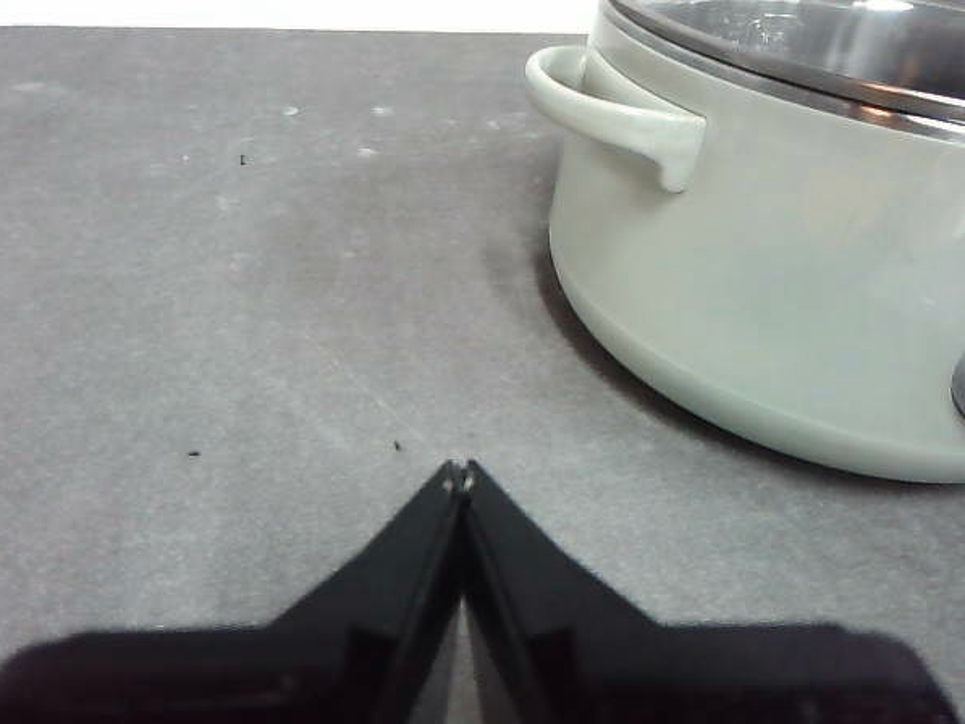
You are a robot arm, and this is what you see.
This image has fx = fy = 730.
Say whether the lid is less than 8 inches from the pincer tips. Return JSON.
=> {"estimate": false}
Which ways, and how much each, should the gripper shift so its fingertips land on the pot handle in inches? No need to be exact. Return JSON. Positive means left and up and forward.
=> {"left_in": -2, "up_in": 2, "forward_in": 5}
